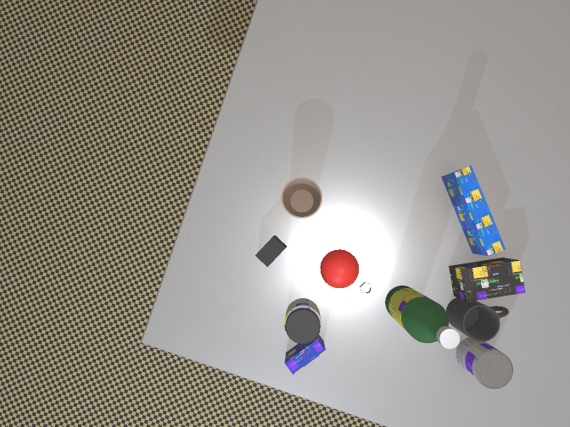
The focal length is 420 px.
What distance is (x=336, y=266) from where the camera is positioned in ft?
2.83

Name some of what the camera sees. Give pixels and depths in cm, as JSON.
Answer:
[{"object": "cup", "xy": [301, 197], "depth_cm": 94.0}, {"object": "jar", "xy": [303, 321], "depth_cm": 82.4}, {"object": "block", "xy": [271, 251], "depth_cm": 89.0}, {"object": "box", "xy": [473, 212], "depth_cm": 84.8}]

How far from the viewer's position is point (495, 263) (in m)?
0.86

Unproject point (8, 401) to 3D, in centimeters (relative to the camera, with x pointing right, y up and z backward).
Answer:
(-120.9, -82.4, -189.6)

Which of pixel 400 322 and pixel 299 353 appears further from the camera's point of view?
pixel 299 353

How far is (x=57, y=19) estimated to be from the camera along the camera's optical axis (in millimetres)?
1940

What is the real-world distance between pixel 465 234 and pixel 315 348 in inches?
16.17

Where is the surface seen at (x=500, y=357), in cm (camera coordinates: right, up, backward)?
(41.8, -27.8, -80.9)

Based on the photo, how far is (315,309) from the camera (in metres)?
0.86

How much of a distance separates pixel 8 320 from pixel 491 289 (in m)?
1.98

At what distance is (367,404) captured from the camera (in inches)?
36.40

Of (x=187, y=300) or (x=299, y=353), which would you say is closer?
(x=299, y=353)

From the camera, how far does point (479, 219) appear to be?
84.7 centimetres

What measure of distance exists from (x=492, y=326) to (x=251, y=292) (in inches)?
19.88

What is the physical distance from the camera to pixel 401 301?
811 mm

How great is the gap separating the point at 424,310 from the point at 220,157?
0.54 m

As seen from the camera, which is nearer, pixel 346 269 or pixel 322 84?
pixel 346 269

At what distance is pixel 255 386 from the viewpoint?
185.2 centimetres
